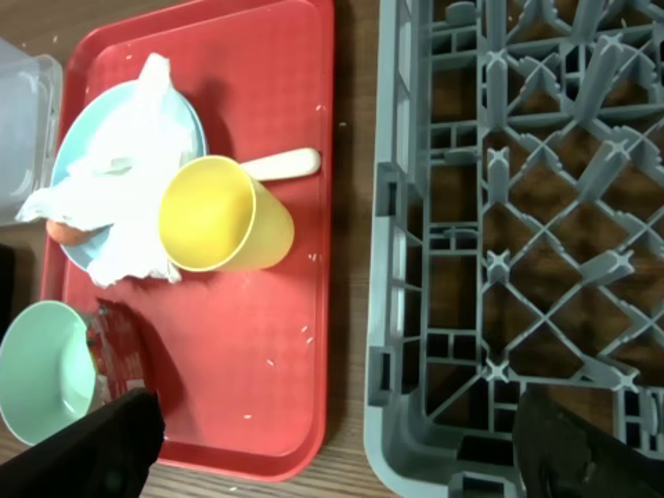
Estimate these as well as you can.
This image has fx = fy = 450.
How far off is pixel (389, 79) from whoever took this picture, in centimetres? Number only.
24.0

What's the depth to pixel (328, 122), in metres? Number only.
0.347

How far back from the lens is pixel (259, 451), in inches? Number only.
13.5

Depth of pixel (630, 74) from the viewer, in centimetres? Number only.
27.7

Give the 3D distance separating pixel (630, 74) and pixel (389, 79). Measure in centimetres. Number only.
16.2

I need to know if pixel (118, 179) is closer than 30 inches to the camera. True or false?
True

